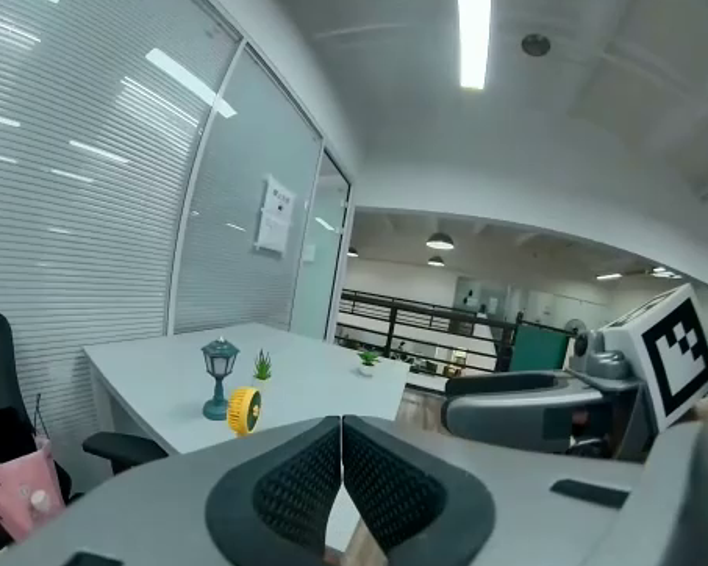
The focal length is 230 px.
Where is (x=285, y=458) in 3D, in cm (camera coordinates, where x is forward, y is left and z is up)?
(6.1, 2.1, -5.6)

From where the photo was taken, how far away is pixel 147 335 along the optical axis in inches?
30.73

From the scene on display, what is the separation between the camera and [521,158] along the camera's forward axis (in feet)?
8.090

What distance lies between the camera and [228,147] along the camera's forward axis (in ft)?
3.556

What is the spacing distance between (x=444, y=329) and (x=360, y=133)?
2915 mm

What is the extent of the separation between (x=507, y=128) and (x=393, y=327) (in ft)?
9.634

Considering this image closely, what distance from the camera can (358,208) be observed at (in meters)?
3.059

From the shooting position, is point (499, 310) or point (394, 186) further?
point (499, 310)

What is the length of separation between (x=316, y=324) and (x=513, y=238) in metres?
3.826

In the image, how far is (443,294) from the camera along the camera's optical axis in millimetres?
4241

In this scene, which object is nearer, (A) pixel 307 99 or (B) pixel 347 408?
(B) pixel 347 408

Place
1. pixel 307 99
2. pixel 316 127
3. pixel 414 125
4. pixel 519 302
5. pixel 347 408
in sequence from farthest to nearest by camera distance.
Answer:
pixel 519 302 → pixel 414 125 → pixel 316 127 → pixel 307 99 → pixel 347 408

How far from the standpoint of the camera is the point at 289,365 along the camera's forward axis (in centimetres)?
86.6

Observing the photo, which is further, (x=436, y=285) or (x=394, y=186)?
(x=436, y=285)

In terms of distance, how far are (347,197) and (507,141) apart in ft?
7.119

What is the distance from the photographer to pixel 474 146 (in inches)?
104.18

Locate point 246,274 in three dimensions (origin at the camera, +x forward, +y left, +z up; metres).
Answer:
(1.374, 0.663, 0.061)

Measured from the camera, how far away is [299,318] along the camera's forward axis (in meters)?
2.137

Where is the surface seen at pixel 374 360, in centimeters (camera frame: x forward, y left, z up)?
(90.9, -8.3, -30.8)

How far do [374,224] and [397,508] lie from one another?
4.570 m

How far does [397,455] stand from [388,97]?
3371 mm

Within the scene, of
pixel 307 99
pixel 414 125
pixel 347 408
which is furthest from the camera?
pixel 414 125

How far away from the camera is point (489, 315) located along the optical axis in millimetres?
3971
